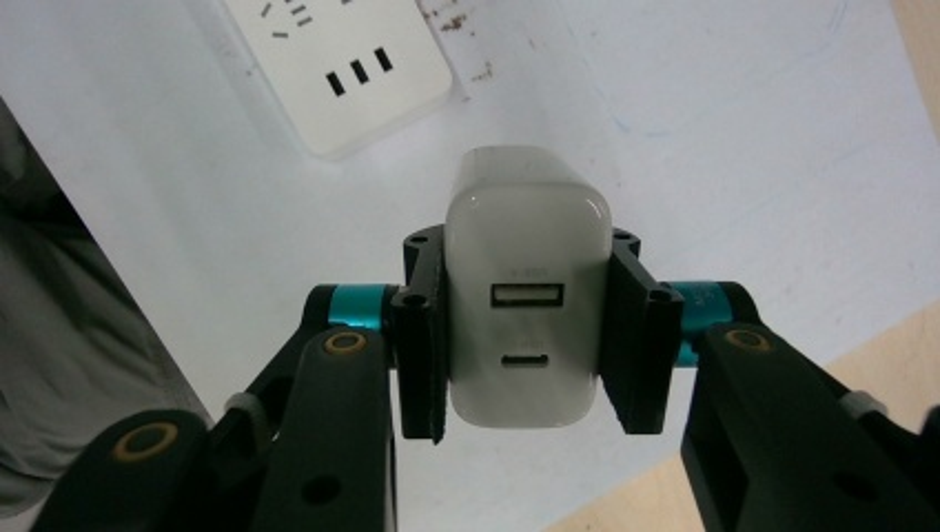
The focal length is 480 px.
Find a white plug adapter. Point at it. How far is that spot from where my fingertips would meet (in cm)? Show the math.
Where the fingertips would meet: pixel (507, 293), depth ≈ 11.2 cm
White plug adapter: pixel (526, 229), depth ≈ 9.2 cm
Ahead = object depth − fingertip depth = 9.2 − 11.2 = -2.0 cm
Right of the fingertips ≈ 0.2 cm
Down from the fingertips ≈ -1.3 cm
Distance = √(ahead² + right² + down²) = √((-2.0)² + 0.2² + (-1.3)²) = 2.4 cm
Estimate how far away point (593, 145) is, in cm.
29.7
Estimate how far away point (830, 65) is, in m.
0.310
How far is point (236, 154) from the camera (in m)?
0.274
